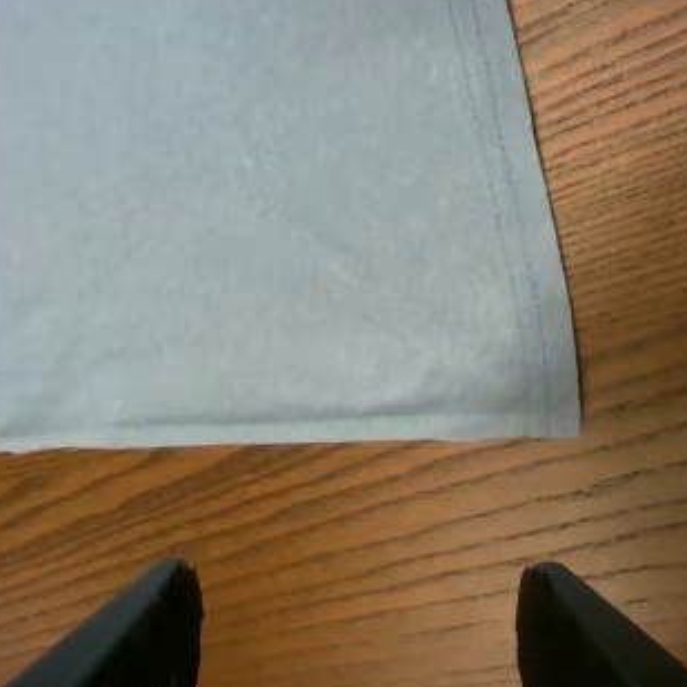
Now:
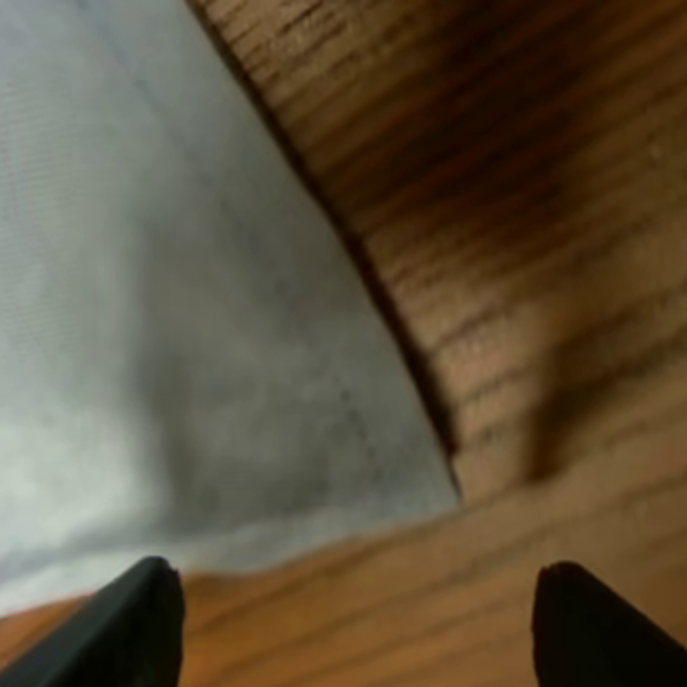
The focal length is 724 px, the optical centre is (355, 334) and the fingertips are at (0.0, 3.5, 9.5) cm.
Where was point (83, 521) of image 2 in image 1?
[387, 396]
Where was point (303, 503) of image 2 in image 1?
[506, 408]
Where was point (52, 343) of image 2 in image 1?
[424, 303]
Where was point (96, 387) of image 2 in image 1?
[432, 328]
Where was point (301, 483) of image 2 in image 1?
[509, 399]
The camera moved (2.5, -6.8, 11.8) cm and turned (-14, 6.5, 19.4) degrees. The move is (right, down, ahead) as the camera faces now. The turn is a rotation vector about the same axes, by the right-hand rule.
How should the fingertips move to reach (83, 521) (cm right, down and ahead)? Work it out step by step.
Same point in image 1: (387, 396)
Lens distortion: small
With the camera's turn undone = (387, 396) rotated by (14, -6.5, -19.4) degrees = (295, 221)
Shift in y = 221 − 521 = -300 px
Pixels from centre = 221 − 334 = -113 px
Depth = (focal length × move down − pixels from centre × move ahead) ÷ shift = (724 × (-6.8) − (-113) × 11.8) ÷ (-300) = (-4923.2 − (-1333.4)) ÷ (-300) = -3589.8 ÷ (-300) = 12.0 cm
Right of the camera = (x − centre x) × depth ÷ focal length = (83 − 355) × 12.0 ÷ 724 = -4.5 cm
Down from the camera = (y − centre y) × depth ÷ focal length = (521 − 334) × 12.0 ÷ 724 = 3.1 cm
Offset = (right, down, depth) − fingertips = (-4.5, 3.1, 12.0) − (0.0, 3.5, 9.5) = (-4.5, -0.4, 2.5) cm
Between the fingers? no
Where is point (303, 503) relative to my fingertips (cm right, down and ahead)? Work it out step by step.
Same point in image 1: (506, 408)
Lens distortion: small
With the camera's turn undone = (506, 408) rotated by (14, -6.5, -19.4) degrees = (410, 193)
Shift in y = 193 − 503 = -310 px
Pixels from centre = 193 − 334 = -141 px
Depth = (focal length × move down − pixels from centre × move ahead) ÷ shift = (724 × (-6.8) − (-141) × 11.8) ÷ (-310) = (-4923.2 − (-1663.8)) ÷ (-310) = -3259.4 ÷ (-310) = 10.5 cm
Right of the camera = (x − centre x) × depth ÷ focal length = (303 − 355) × 10.5 ÷ 724 = -0.8 cm
Down from the camera = (y − centre y) × depth ÷ focal length = (503 − 334) × 10.5 ÷ 724 = 2.5 cm
Offset = (right, down, depth) − fingertips = (-0.8, 2.5, 10.5) − (0.0, 3.5, 9.5) = (-0.8, -1.0, 1.0) cm
Between the fingers? maybe
